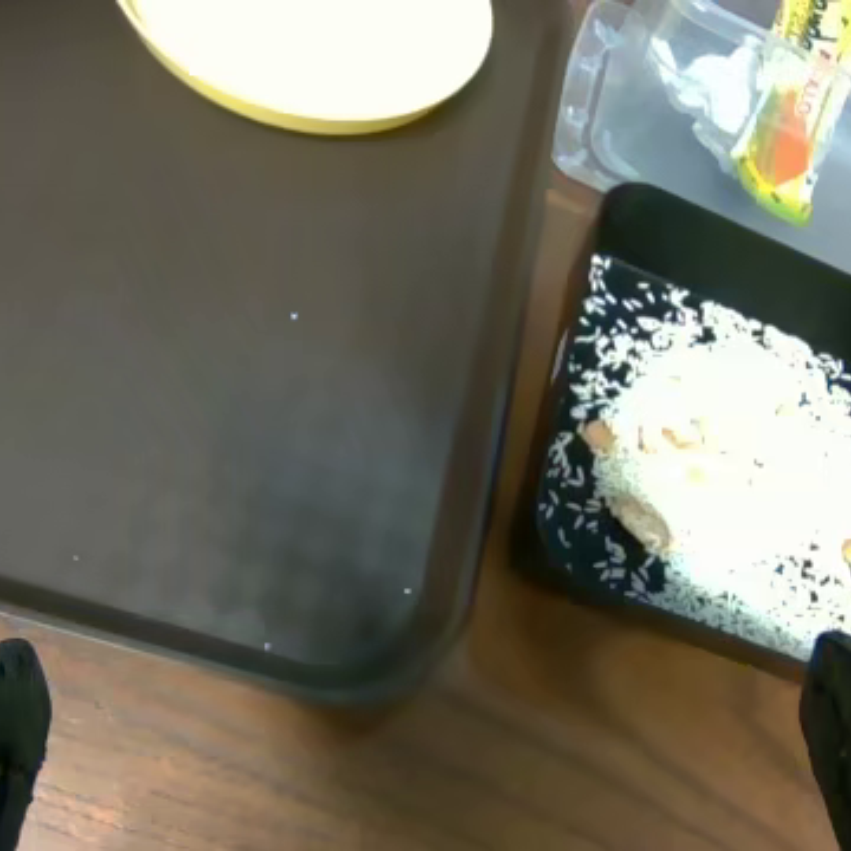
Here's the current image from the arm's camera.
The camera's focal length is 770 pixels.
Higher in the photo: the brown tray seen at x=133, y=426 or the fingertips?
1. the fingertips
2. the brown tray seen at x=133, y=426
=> 2.
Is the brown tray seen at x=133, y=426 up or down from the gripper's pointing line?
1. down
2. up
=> 1.
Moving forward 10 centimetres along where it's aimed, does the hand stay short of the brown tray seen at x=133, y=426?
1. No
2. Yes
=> 2.
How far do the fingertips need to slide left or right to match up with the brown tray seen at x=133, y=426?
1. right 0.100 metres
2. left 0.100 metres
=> 2.
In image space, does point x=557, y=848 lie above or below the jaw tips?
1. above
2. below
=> 2.
